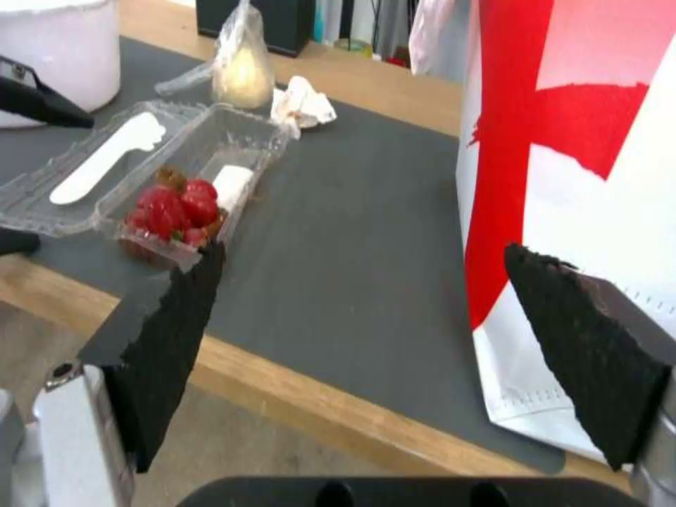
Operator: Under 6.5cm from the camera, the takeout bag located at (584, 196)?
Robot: no
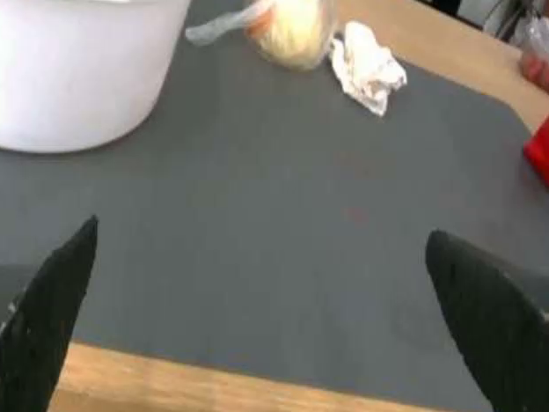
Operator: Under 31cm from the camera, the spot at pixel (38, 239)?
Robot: yes
